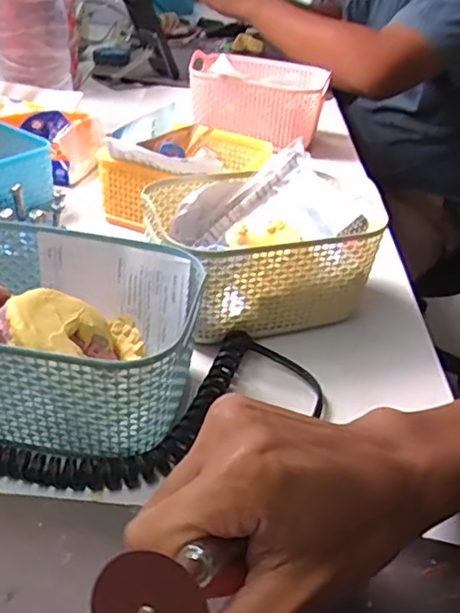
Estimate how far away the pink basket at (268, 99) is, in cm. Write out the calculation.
Edges: (188, 74), (325, 100)
Real span ≈ 17.6 cm
Apparent span = √((325 − 188)² + (100 − 74)²) = 139 px
Focal length ≈ 620 px
Distance from the camera = focal length × real span ÷ apparent span = 620 × 17.6 ÷ 139 = 78.5 cm
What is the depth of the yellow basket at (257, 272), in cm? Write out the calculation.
Edges: (145, 230), (386, 230)
Real span ≈ 18.3 cm
Apparent span = 386 − 145 = 241 px
Distance from the camera = focal length × real span ÷ apparent span = 620 × 18.3 ÷ 241 = 47.1 cm
